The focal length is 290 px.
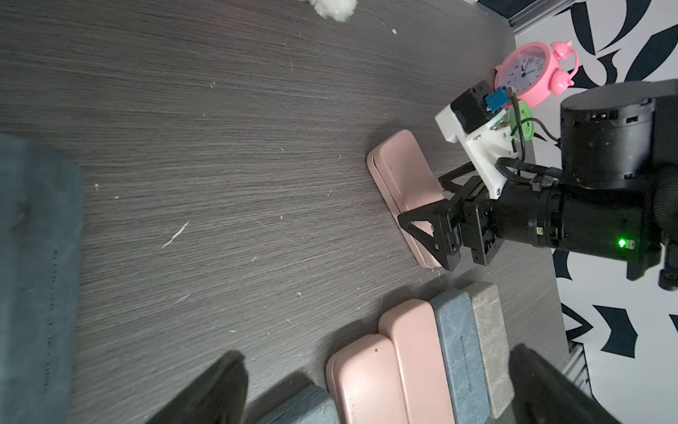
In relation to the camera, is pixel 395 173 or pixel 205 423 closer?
pixel 205 423

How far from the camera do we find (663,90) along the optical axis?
14.1 centimetres

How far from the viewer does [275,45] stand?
29.8cm

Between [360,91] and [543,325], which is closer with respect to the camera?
[360,91]

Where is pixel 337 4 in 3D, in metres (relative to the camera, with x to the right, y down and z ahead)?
(0.000, -0.178, 0.261)

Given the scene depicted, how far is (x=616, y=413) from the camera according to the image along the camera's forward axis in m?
0.569

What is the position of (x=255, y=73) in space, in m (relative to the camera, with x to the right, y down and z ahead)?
(-0.078, -0.125, 0.284)

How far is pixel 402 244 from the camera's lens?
14.16 inches

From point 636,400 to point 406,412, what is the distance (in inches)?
24.73

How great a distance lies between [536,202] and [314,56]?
264 mm

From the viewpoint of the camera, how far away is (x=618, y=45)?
49.9cm

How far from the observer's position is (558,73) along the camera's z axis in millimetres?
440

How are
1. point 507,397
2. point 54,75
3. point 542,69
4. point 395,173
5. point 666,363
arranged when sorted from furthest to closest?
point 666,363, point 542,69, point 507,397, point 395,173, point 54,75

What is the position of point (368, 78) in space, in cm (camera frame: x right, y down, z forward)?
(3.9, -16.0, 36.0)

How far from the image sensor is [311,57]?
0.319 meters

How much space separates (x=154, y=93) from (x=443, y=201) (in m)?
0.252

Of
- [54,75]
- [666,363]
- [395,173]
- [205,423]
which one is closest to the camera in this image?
[205,423]

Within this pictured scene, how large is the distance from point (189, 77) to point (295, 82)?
0.097 m

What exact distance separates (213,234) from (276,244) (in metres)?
0.054

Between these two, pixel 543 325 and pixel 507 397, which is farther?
pixel 543 325

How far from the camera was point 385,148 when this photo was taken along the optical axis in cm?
32.4

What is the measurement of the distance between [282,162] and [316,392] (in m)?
0.200

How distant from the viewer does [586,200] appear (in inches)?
7.46
